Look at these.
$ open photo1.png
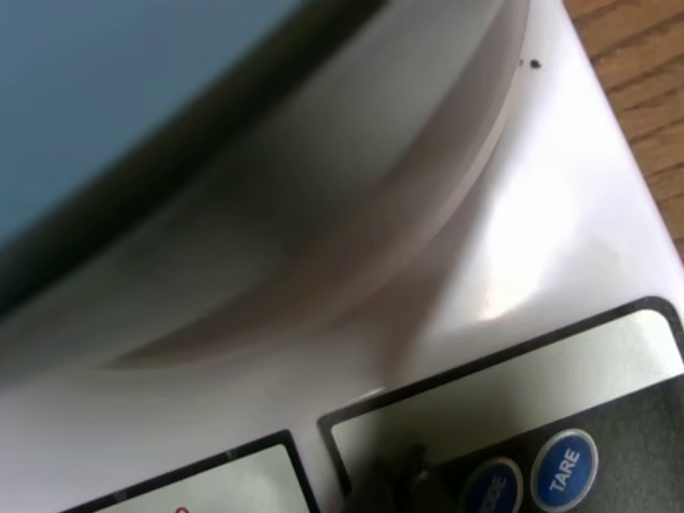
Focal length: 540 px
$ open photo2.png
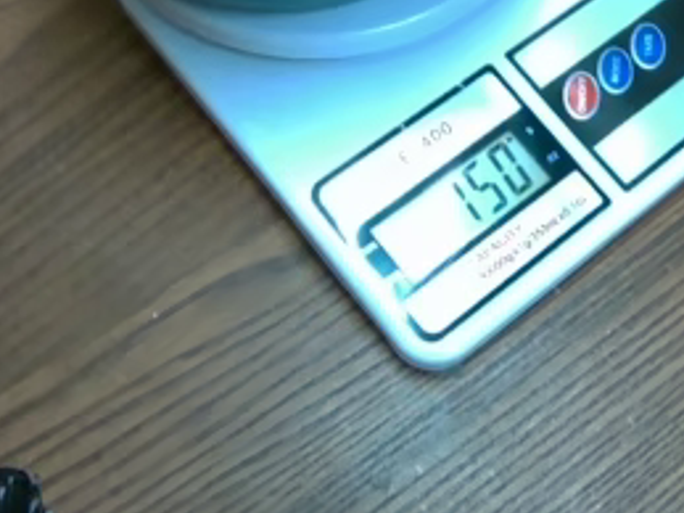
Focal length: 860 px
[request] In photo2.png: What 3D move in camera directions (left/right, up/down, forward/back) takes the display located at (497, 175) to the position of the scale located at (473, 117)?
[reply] 0.7 centimeters left; 1.7 centimeters up; 0.4 centimeters forward
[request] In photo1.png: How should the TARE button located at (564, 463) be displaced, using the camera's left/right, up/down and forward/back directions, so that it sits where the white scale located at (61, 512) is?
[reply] 9.3 centimeters left; 1.0 centimeters down; 0.3 centimeters forward
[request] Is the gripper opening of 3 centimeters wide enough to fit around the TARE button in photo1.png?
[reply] yes
